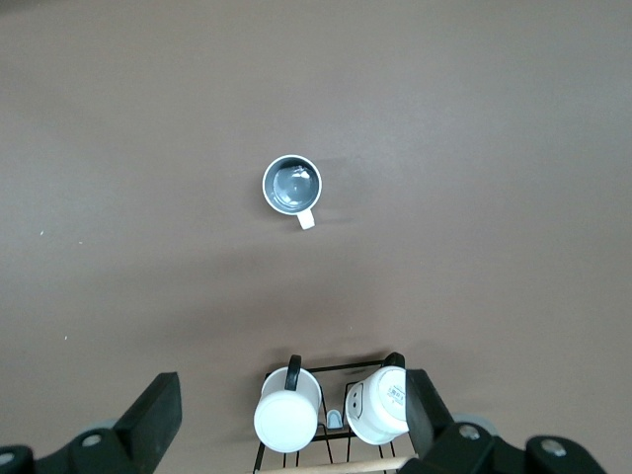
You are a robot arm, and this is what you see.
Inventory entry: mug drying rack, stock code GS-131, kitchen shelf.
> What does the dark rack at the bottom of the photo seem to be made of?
It seems to be made of black metal wire, with a light wooden bar along one side.
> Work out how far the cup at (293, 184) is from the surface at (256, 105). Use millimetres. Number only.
139
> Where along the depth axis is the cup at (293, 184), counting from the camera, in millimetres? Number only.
613
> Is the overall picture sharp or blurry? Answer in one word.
Sharp
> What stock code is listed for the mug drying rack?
The stock code listed for the mug drying rack is GS-131.
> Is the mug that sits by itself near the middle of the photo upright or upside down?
It is upright, with its open top facing the camera.
